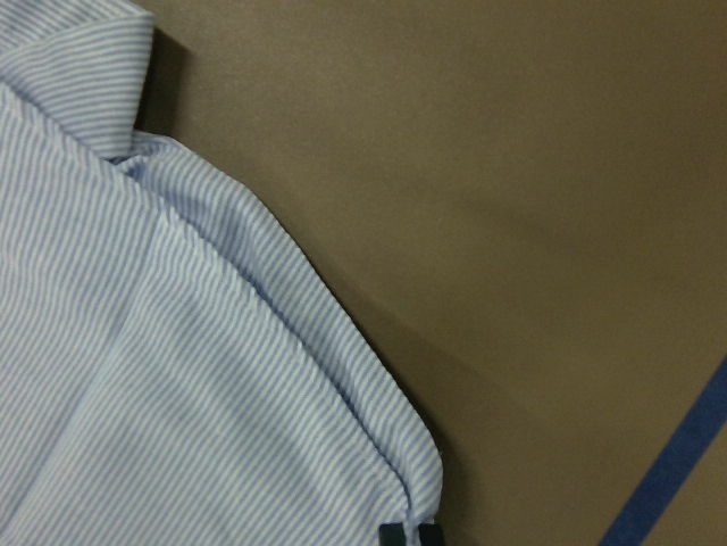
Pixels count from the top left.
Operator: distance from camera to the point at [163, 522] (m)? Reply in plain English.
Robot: That's 0.174 m.
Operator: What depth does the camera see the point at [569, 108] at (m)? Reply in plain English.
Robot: Depth: 0.157 m.
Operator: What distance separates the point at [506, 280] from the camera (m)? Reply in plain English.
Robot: Looks like 0.161 m.
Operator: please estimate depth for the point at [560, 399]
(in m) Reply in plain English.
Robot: I'd estimate 0.159 m.
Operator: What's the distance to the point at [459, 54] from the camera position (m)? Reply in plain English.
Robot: 0.163 m from the camera.
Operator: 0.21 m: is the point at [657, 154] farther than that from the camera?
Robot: no
